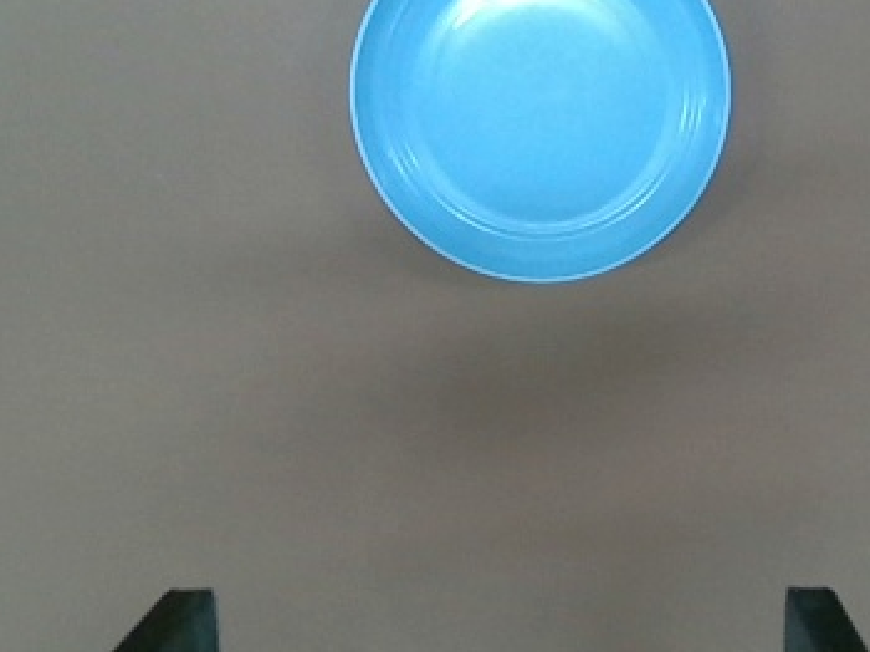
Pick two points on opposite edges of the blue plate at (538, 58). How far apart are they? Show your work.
True size ≈ 19.6 cm
Opposite edges: (351, 90), (729, 90)
Size in pixels = 729 - 351 = 378 px
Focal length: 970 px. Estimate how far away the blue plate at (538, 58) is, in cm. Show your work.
Depth = focal length × true size / size in pixels = 970 × 19.6 / 378 = 50.3 cm
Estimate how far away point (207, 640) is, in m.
0.149
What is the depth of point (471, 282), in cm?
54.7
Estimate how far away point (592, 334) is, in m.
0.556
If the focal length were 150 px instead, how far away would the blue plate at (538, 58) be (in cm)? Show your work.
Depth = focal length × true size / size in pixels = 150 × 19.6 / 378 = 7.8 cm
